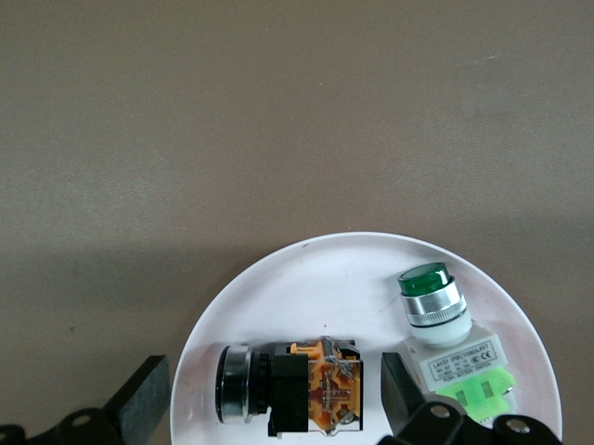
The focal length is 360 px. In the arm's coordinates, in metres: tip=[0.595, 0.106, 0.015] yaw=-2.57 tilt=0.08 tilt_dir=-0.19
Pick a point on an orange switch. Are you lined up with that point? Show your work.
Orange switch: pixel (306, 386)
Spot straight below the gripper: (277, 362)
Offset right in the image ≈ 0.013 m
Offset up in the image ≈ -0.009 m
Image right, in the arm's axes = (cos(yaw), sin(yaw)) = (cos(-2.57), sin(-2.57)) = (-0.841, -0.541)
Image up, in the arm's axes = (-sin(yaw), cos(yaw)) = (0.541, -0.841)
Move = offset right * image right + offset up * image up = 0.013 * (-0.841, -0.541) + (-0.009) * (0.541, -0.841) = (-0.016, 0.001) m
Target = tip + move = (0.595, 0.106) + (-0.016, 0.001) = (0.579, 0.107) m
Distance to move = sqrt((-0.016)^2 + 0.001^2) = 0.016 m
Lined up (within 0.02 m)? 0.016 < 0.02, so yes
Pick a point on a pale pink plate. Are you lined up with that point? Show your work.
Pale pink plate: pixel (306, 278)
Spot straight below the gripper: (277, 362)
Offset right in the image ≈ 0.013 m
Offset up in the image ≈ 0.035 m
Image right, in the arm's axes = (cos(yaw), sin(yaw)) = (cos(-2.57), sin(-2.57)) = (-0.841, -0.541)
Image up, in the arm's axes = (-sin(yaw), cos(yaw)) = (0.541, -0.841)
Move = offset right * image right + offset up * image up = 0.013 * (-0.841, -0.541) + 0.035 * (0.541, -0.841) = (0.008, -0.036) m
Target = tip + move = (0.595, 0.106) + (0.008, -0.036) = (0.603, 0.070) m
Distance to move = sqrt(0.008^2 + (-0.036)^2) = 0.037 m
Lined up (within 0.02 m)? 0.037 >= 0.02, so no
